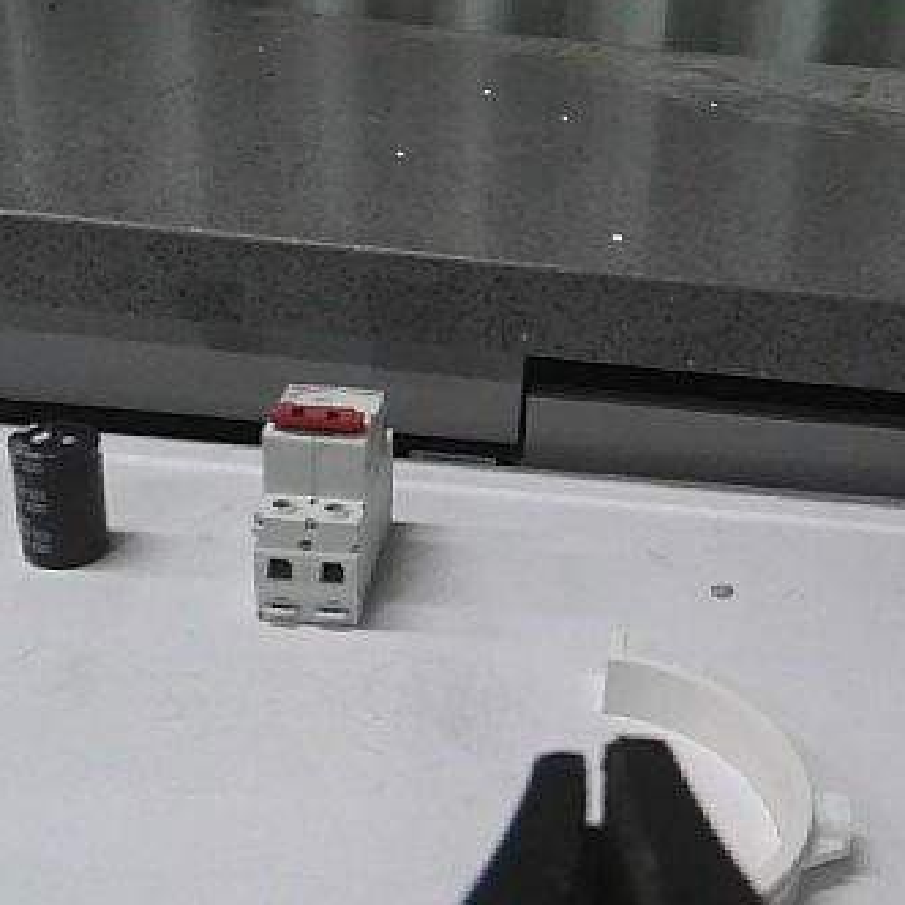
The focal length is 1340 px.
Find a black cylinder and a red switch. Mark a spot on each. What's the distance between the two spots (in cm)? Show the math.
Black cylinder: pixel (61, 492), depth ≈ 46.9 cm
Red switch: pixel (317, 502), depth ≈ 45.7 cm
Difference in the image plane ≈ 9.1 cm
Depth difference = 46.9 − 45.7 = 1.2 cm
Distance = √(difference in the image plane² + depth difference²) = √(9.1² + 1.2²) = 9.2 cm
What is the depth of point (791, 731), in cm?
43.8
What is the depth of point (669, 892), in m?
0.087
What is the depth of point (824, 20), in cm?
104.4
